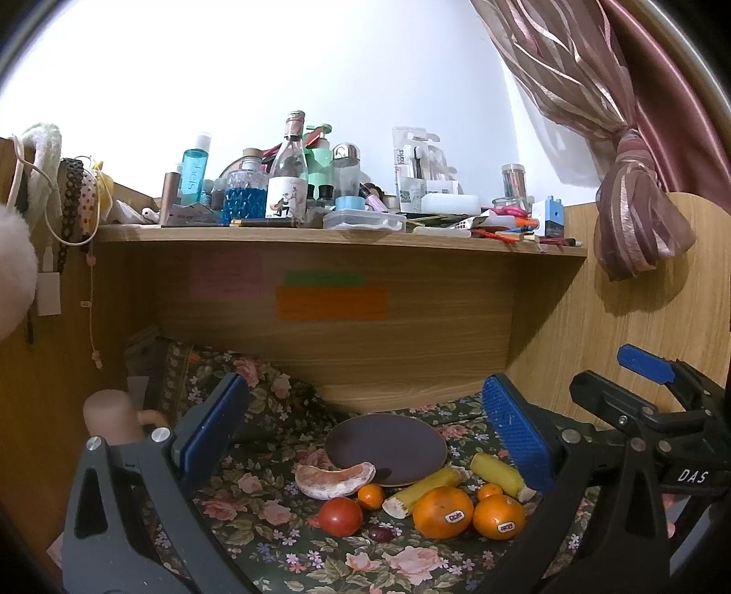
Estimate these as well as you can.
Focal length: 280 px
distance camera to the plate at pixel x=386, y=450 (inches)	16
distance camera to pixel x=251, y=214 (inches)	12
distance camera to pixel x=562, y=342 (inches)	17
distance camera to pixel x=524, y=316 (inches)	22
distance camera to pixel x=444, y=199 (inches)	14
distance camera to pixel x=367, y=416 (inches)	19
